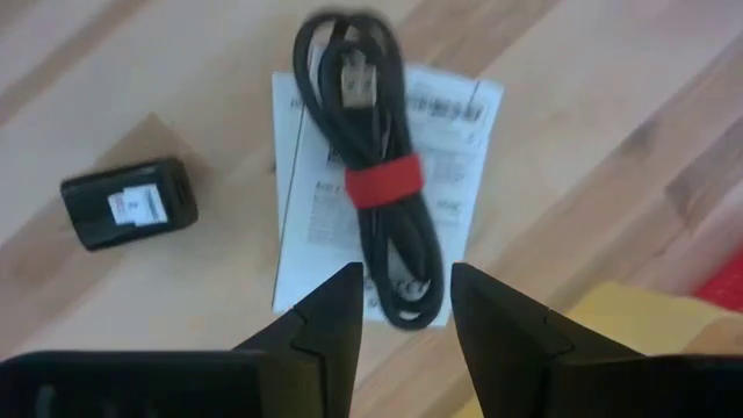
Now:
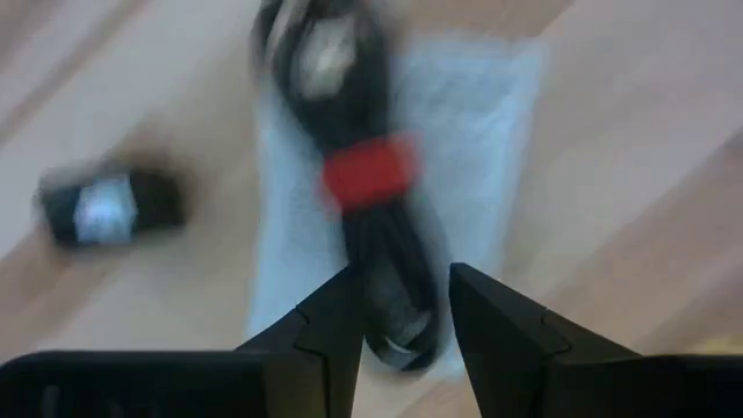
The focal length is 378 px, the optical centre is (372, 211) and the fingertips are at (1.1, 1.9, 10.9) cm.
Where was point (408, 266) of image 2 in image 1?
[417, 249]
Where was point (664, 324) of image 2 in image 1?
[576, 274]
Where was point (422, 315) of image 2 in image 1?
[422, 285]
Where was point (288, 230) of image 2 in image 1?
[309, 223]
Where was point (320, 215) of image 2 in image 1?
[339, 208]
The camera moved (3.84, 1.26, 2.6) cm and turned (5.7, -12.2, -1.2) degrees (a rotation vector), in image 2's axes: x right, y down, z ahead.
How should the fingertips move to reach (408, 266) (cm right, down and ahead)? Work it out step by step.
Match in image 1: (417, 249)
Lens distortion: small
Without the rotation = (417, 249) rotated by (-5.7, 12.2, 1.2) degrees = (502, 292)
Shift in x = 502 - 408 = 94 px
Pixels from centre = 502 - 372 = 130 px
Depth = (focal length * move right - pixels from centre * move ahead) / shift = (378 * 3.84 - 130 * 2.6) / 94 = (1451.52 - 338) / 94 = 1113.52 / 94 = 11.8 cm
Right of the camera = (x - centre x) * depth / focal length = (408 - 372) * 11.8 / 378 = 1.1 cm
Down from the camera = (y - centre y) * depth / focal length = (266 - 211) * 11.8 / 378 = 1.7 cm
From the fingertips = (right, down, depth) - fingertips = (1.1, 1.7, 11.8) - (1.1, 1.9, 10.9) = (0.0, -0.2, 0.9) cm
Would the fingertips close on that exact spot? maybe
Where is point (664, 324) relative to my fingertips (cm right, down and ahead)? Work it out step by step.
Match in image 1: (576, 274)
Lens distortion: small
Without the rotation = (576, 274) rotated by (-5.7, 12.2, 1.2) degrees = (701, 333)
Shift in x = 701 - 664 = 37 px
Pixels from centre = 701 - 372 = 329 px
Depth = (focal length * move right - pixels from centre * move ahead) / shift = (378 * 3.84 - 329 * 2.6) / 37 = (1451.52 - 855.4) / 37 = 596.12 / 37 = 16.1 cm
Right of the camera ≈ 12.6 cm
Down from the camera ≈ 4.9 cm
From the fingertips = (right, down, depth) - fingertips = (12.6, 4.9, 16.1) - (1.1, 1.9, 10.9) = (11.5, 3.0, 5.2) cm
Would the fingertips close on that exact spot? no
